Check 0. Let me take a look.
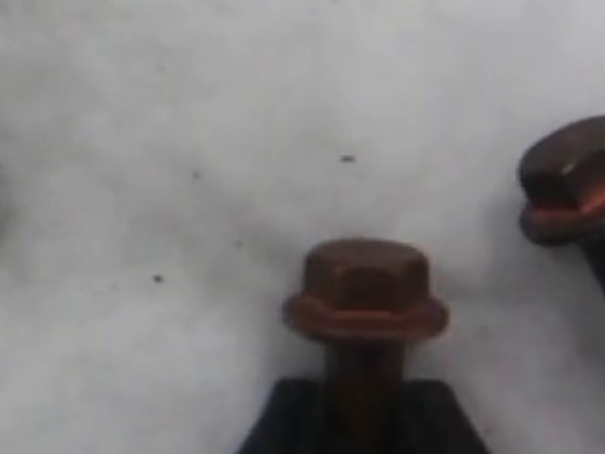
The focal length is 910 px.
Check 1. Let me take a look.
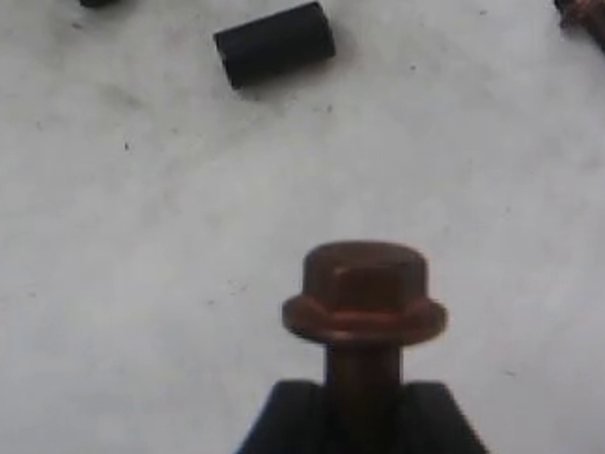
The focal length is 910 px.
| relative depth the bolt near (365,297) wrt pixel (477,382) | -16.7 centimetres |
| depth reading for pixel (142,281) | 28.1 centimetres |
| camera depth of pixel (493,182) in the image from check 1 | 28.1 centimetres |
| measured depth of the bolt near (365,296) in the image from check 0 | 10.8 centimetres |
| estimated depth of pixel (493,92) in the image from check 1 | 28.4 centimetres |
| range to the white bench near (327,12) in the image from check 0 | 11.5 centimetres |
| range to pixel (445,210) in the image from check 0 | 12.0 centimetres |
